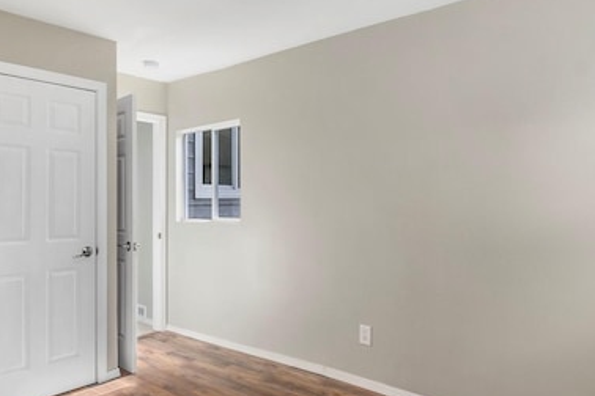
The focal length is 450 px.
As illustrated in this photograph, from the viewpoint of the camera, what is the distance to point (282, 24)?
3088mm

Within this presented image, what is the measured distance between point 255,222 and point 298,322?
91cm

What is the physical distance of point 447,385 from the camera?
2815 mm

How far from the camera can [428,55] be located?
117 inches

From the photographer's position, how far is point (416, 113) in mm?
3009

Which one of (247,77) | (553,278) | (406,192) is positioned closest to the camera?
(553,278)

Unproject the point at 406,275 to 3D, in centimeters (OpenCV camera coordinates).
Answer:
(69, 51, 300)

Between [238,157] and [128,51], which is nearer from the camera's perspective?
[128,51]

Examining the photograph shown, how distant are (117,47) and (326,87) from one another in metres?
1.59

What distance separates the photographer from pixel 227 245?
3.99 m

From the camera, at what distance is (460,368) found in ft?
9.11

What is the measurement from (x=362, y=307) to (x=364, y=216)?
0.63m

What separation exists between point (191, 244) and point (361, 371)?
197cm

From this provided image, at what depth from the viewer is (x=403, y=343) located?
2.99 metres

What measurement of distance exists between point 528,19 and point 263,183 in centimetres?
207

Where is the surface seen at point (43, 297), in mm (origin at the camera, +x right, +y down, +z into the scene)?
(-1641, 645, 2722)

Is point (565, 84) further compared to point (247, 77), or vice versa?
point (247, 77)

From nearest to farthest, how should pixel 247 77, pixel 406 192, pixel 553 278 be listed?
pixel 553 278 < pixel 406 192 < pixel 247 77

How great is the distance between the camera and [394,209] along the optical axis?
3.07 m

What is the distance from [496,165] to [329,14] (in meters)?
1.36

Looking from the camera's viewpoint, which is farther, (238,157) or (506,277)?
(238,157)

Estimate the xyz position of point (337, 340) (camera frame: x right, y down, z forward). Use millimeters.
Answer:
(279, 1042, 3295)

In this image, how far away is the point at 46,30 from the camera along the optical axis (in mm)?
2843
